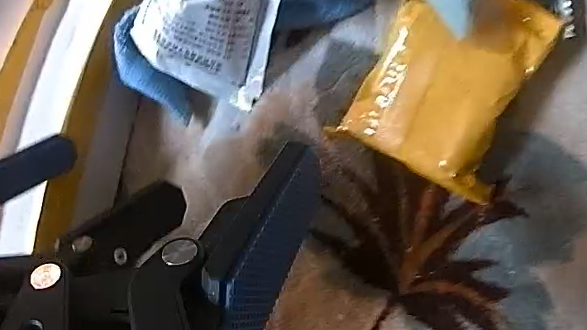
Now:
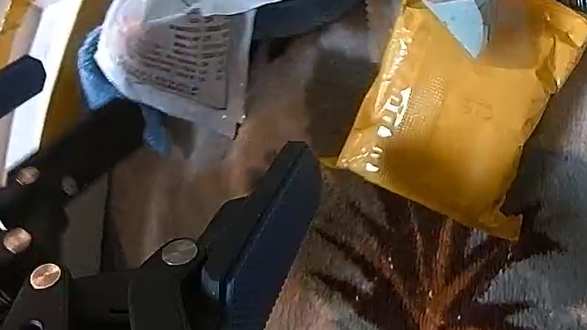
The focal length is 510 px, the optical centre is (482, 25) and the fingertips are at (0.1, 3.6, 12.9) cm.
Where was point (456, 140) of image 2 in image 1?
[440, 110]
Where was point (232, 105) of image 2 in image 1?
[251, 81]
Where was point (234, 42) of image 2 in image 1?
[259, 26]
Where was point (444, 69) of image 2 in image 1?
[435, 51]
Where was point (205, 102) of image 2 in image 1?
[227, 78]
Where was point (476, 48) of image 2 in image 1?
[461, 32]
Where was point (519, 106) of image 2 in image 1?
[494, 84]
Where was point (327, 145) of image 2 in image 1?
[331, 119]
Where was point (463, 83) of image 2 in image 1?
[450, 64]
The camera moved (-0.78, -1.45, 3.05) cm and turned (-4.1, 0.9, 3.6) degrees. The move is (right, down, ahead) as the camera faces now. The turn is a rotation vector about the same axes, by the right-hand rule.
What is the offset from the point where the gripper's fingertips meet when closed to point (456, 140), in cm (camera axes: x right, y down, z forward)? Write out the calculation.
Match in image 1: (440, 110)
Lens distortion: small
With the camera's turn undone = (440, 110) rotated by (4.1, -0.9, -3.6) degrees = (437, 76)
Parallax in y = 76 - 140 = -64 px
Pixels from centre = 76 - 25 = 51 px
Depth = (focal length * move down - pixels from centre * move ahead) / parallax = (510 * (-1.45) - 51 * 3.05) / (-64) = (-739.5 - 155.55) / (-64) = -895.05 / (-64) = 14.0 cm
Right of the camera = (x - centre x) * depth / focal length = (456 - 482) * 14.0 / 510 = -0.7 cm
Down from the camera = (y - centre y) * depth / focal length = (140 - 25) * 14.0 / 510 = 3.2 cm
From the fingertips = (right, down, depth) - fingertips = (-0.7, 3.2, 14.0) - (0.1, 3.6, 12.9) = (-0.8, -0.4, 1.1) cm
Between the fingers? maybe
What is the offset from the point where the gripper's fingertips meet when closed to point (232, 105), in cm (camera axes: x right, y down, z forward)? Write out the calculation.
Match in image 1: (251, 81)
Lens distortion: large, but it has little effect on this depth
With the camera's turn undone = (251, 81) rotated by (4.1, -0.9, -3.6) degrees = (246, 59)
Parallax in y = 59 - 105 = -46 px
Pixels from centre = 59 - 25 = 34 px
Depth = (focal length * move down - pixels from centre * move ahead) / parallax = (510 * (-1.45) - 34 * 3.05) / (-46) = (-739.5 - 103.7) / (-46) = -843.2 / (-46) = 18.3 cm
Right of the camera: about -9.9 cm
Down from the camera: about 3.1 cm
From the fingertips = (right, down, depth) - fingertips = (-9.9, 3.1, 18.3) - (0.1, 3.6, 12.9) = (-10.0, -0.5, 5.4) cm
Between the fingers? no
